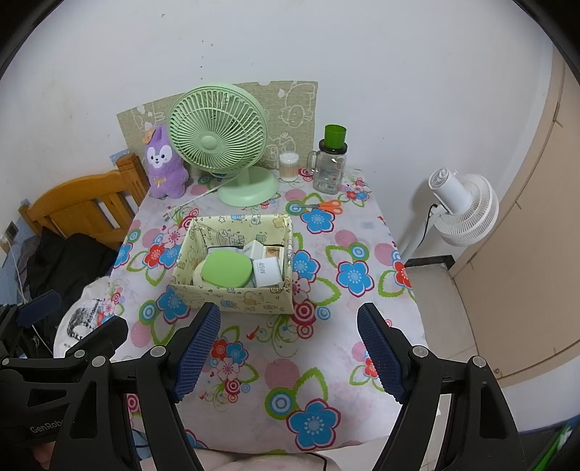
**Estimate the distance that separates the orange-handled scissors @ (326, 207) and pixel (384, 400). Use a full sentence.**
The estimated distance from pixel (384, 400) to the orange-handled scissors @ (326, 207) is 18.3 inches.

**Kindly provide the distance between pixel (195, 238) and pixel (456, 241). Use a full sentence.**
From pixel (195, 238) to pixel (456, 241) it is 30.7 inches.

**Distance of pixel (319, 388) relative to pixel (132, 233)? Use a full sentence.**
Between pixel (132, 233) and pixel (319, 388), the distance is 23.5 inches.

